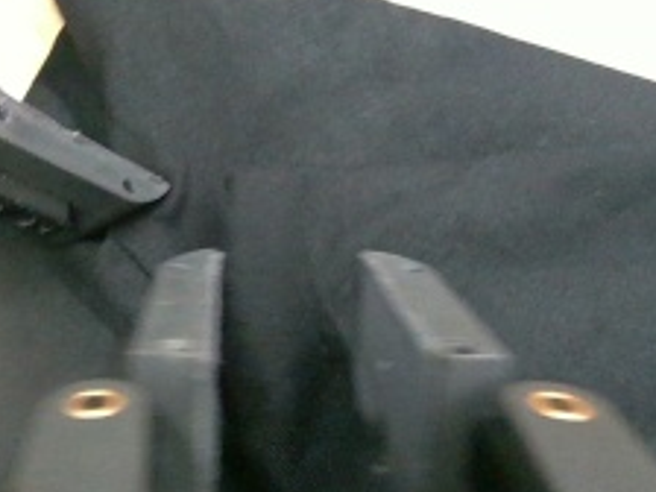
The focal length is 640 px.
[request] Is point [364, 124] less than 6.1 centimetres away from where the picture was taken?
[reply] nope
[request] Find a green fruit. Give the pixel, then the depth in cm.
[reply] There isn't a green fruit in this view.
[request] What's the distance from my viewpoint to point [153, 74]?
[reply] The camera is 14.2 centimetres from point [153, 74].
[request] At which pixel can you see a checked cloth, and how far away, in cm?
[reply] I can't spot any checked cloth.
